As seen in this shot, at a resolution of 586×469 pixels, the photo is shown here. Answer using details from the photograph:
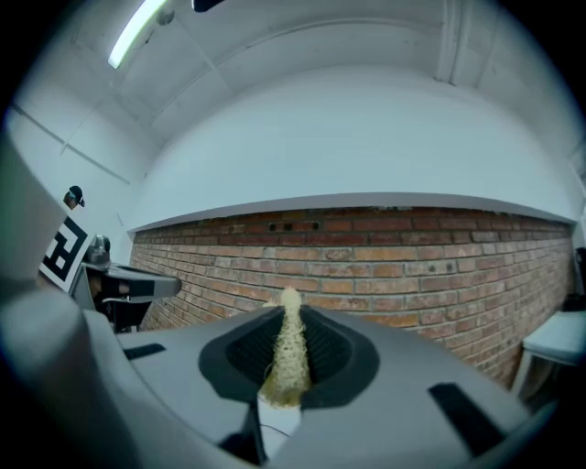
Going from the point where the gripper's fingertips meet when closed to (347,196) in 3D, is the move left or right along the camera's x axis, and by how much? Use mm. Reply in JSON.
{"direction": "right", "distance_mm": 180}

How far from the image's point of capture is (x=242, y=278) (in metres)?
0.582

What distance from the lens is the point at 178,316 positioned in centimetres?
63.4

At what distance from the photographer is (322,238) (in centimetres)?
53.0

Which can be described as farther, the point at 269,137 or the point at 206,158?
the point at 206,158

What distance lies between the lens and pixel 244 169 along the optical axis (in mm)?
576

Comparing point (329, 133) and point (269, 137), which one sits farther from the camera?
point (269, 137)

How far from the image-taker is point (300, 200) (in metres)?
0.472

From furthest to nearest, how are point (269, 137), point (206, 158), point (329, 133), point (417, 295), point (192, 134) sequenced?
point (192, 134)
point (206, 158)
point (269, 137)
point (329, 133)
point (417, 295)

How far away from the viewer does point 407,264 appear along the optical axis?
0.408 meters

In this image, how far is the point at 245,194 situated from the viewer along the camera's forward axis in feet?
1.725

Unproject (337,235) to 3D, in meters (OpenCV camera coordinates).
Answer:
(0.165, -0.001, 0.516)

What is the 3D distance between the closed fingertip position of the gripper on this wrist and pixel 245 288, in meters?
0.528

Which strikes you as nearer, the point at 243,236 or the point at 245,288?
the point at 245,288

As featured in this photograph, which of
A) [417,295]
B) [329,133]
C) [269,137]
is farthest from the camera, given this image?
[269,137]

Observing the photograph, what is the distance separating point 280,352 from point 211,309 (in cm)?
68.9

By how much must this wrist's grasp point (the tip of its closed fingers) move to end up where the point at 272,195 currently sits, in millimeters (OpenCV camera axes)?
(-72, -200, 378)

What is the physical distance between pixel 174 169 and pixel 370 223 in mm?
1538

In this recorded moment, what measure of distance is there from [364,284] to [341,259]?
0.119 meters

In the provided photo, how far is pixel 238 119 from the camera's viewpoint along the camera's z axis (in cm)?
80.3

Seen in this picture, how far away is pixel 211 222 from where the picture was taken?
74.6 cm

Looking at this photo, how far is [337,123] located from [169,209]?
1.099 meters

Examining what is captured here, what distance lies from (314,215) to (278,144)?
1.217 ft

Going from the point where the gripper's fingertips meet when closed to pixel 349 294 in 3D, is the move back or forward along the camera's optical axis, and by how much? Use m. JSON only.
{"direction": "forward", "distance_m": 0.337}

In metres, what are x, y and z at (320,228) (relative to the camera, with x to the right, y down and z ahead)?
(0.106, -0.030, 0.544)

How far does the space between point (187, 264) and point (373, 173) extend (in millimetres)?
1047

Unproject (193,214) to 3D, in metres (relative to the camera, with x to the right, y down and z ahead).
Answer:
(-0.538, -0.114, 0.640)
